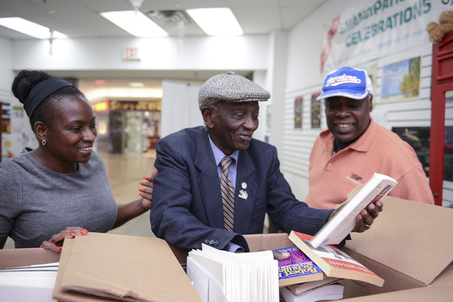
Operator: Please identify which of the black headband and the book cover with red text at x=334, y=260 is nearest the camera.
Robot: the book cover with red text
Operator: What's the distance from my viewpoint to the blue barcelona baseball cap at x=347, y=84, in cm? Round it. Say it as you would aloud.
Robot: one hundred fifty-one centimetres
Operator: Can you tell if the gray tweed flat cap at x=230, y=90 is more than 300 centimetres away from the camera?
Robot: nope
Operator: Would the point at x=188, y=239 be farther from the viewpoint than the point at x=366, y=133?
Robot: nope
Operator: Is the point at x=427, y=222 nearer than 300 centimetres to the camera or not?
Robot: yep
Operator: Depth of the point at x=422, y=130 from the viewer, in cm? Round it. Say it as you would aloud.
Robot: two hundred eleven centimetres
